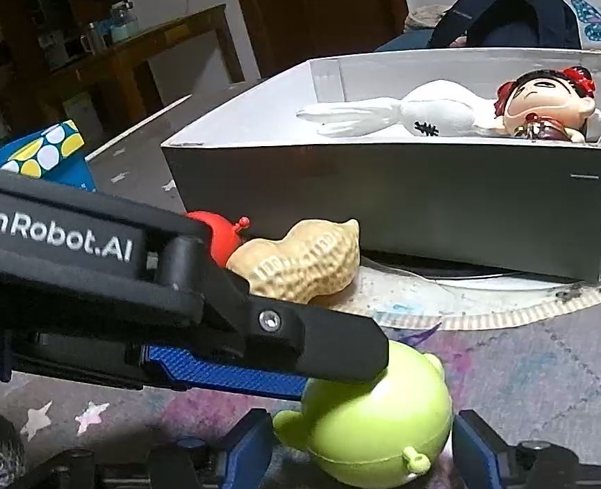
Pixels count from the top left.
[INFO] the spot at (292, 487) depth estimate: 18 cm
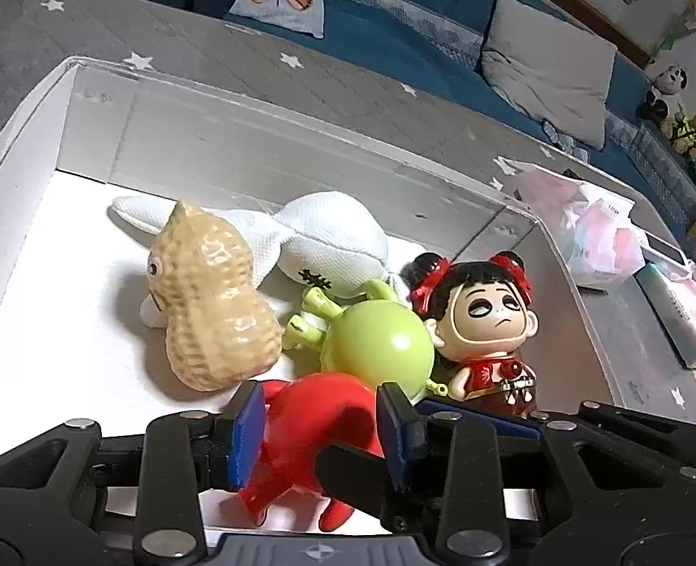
[INFO] the spot at (628, 13) depth estimate: 240 cm
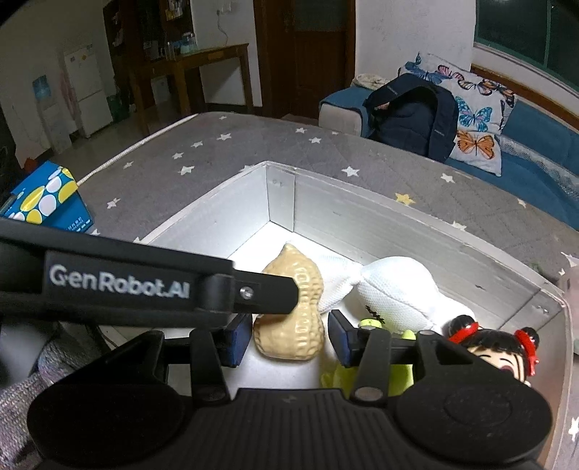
[INFO] the spot at (451, 449) depth estimate: 3 cm
